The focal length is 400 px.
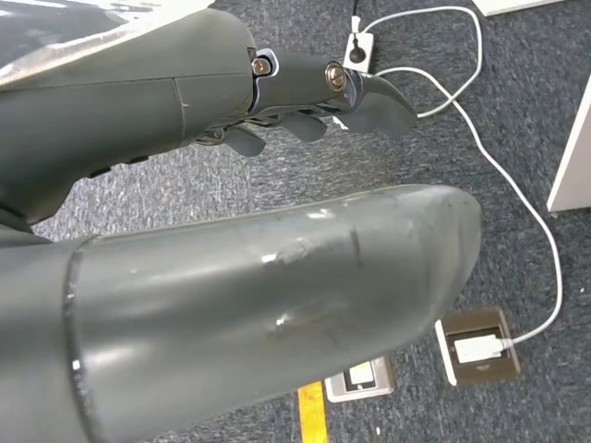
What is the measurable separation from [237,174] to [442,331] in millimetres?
490

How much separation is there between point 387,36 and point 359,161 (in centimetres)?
31.8

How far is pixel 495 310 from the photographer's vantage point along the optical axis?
657 millimetres

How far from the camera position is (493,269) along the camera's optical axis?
679mm

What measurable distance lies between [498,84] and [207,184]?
2.062ft

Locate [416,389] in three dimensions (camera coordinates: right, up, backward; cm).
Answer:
(19.3, -26.9, -63.6)

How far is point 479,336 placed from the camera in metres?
0.645

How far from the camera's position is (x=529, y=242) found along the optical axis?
686 mm

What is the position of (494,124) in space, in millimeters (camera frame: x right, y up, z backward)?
(388, 190, -776)

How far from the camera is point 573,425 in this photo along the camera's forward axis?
58.6 cm

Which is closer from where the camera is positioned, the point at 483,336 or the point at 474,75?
the point at 483,336

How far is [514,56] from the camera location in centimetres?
82.5

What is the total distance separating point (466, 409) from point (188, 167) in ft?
2.247

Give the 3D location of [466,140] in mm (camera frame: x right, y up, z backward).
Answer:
(332, 156, -772)

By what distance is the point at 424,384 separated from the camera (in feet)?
2.089

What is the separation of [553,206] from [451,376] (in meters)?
0.333

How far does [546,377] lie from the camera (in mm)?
612

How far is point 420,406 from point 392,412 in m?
0.044

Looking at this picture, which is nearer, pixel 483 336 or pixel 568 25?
pixel 483 336

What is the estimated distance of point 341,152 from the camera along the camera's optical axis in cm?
80.8

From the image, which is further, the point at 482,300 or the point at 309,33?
the point at 309,33
